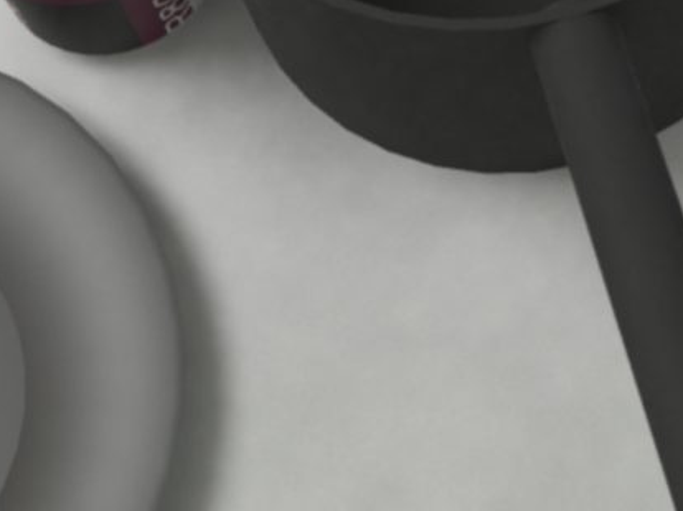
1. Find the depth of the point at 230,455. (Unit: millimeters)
Somewhere near 565 mm.
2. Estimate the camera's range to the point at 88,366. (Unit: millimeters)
Maybe 569 mm.
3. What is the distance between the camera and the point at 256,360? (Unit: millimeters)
Its depth is about 573 mm.
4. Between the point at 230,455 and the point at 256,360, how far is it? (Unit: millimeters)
I'd say 27 mm.
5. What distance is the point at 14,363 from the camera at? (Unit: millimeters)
Its depth is about 579 mm.
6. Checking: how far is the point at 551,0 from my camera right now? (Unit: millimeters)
It's 594 mm away.
